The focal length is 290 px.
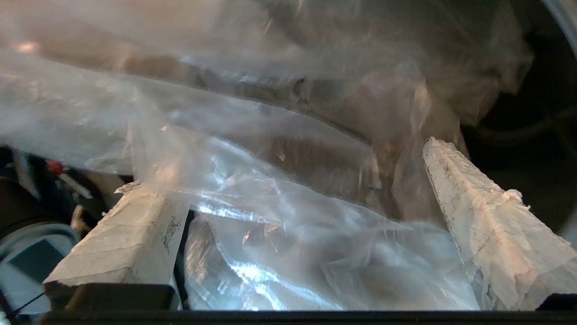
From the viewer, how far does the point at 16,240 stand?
407 millimetres

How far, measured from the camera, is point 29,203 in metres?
0.467

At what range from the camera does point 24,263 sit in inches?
16.27

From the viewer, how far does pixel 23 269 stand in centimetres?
41.0
